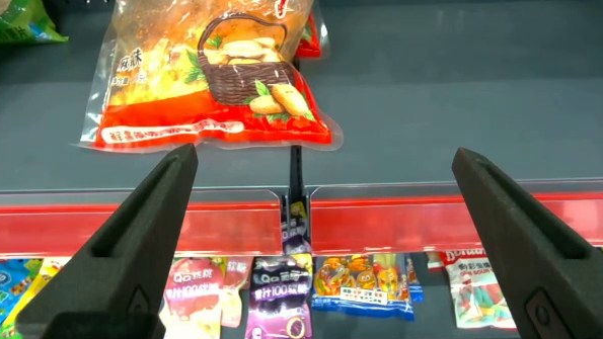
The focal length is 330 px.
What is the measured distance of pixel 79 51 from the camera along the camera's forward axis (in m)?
0.434

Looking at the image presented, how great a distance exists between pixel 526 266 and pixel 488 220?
0.021 meters

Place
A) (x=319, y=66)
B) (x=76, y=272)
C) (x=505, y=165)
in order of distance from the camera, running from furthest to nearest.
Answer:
(x=319, y=66), (x=505, y=165), (x=76, y=272)

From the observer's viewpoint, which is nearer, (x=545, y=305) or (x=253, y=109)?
(x=545, y=305)

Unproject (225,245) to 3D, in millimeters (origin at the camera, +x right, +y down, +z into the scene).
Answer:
(-68, 69, 298)

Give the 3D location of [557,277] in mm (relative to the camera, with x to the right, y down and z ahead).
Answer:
(59, 25, 75)

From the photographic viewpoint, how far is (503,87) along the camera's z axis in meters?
0.347

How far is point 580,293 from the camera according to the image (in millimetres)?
69

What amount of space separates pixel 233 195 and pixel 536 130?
0.927ft

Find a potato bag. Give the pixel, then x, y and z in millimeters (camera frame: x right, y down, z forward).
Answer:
(217, 69), at (-76, -91, 300)

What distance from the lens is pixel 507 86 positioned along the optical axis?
34.8 cm

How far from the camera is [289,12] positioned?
0.319 m

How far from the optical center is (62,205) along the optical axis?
0.284 meters

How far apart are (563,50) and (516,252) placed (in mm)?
423

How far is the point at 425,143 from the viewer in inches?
11.89

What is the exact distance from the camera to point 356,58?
1.317 feet

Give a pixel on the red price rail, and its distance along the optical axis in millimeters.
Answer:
(404, 222), 284 millimeters

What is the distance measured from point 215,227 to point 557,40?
45.7 cm

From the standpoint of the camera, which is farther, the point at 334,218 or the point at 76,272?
the point at 334,218
